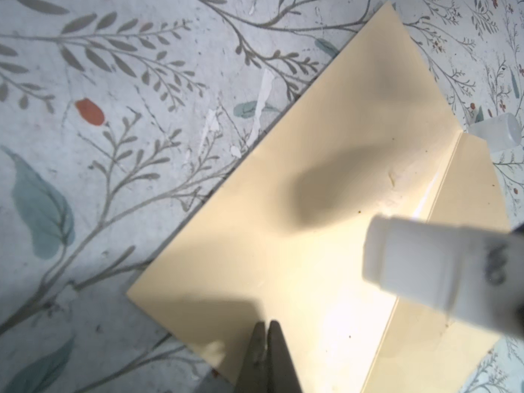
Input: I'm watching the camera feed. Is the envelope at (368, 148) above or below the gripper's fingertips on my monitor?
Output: The envelope at (368, 148) appears above the gripper's fingertips in the camera image.
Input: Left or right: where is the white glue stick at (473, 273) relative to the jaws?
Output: Easy: right.
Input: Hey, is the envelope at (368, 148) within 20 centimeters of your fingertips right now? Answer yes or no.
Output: Yes.
